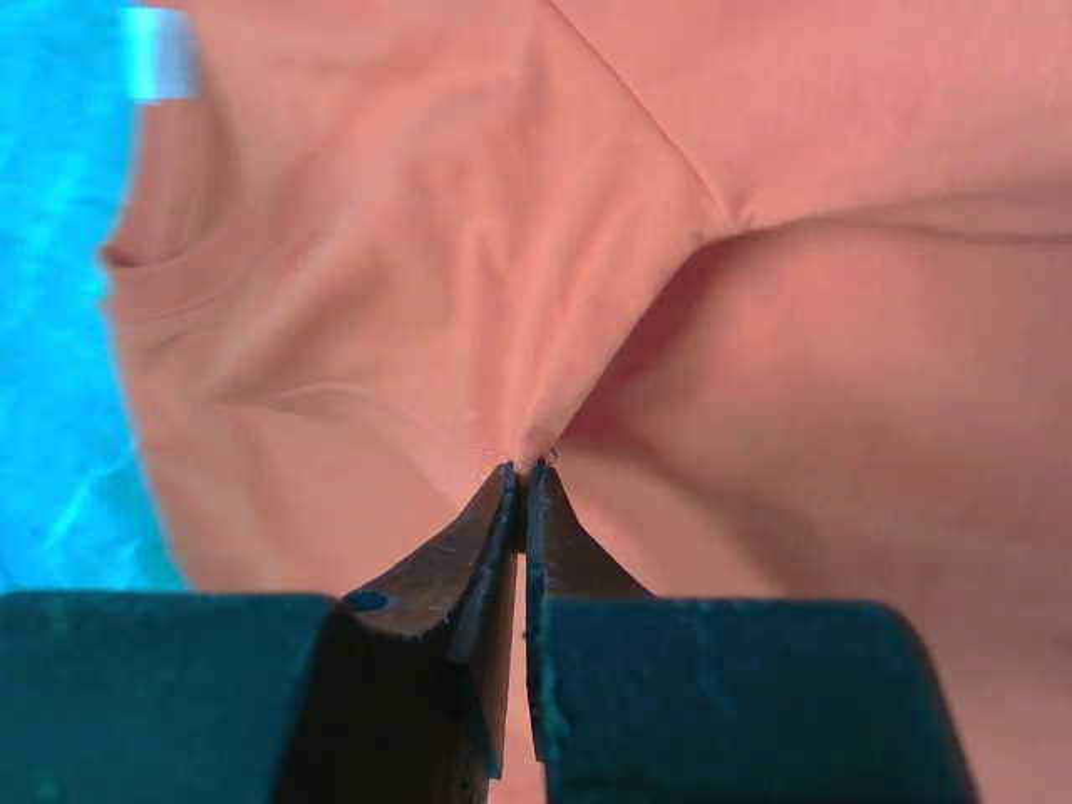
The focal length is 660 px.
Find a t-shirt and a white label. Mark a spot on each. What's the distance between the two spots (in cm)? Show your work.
T-shirt: pixel (727, 252), depth ≈ 14.6 cm
White label: pixel (158, 32), depth ≈ 20.5 cm
Gap in the image plane ≈ 18.2 cm
Depth gap = 20.5 - 14.6 = 5.9 cm
Total distance = √(gap in the image plane² + depth gap²) = √(18.2² + 5.9²) = 19.1 cm
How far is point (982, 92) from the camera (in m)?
0.112
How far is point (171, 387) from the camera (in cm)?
27.1
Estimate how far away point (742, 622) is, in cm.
3.3
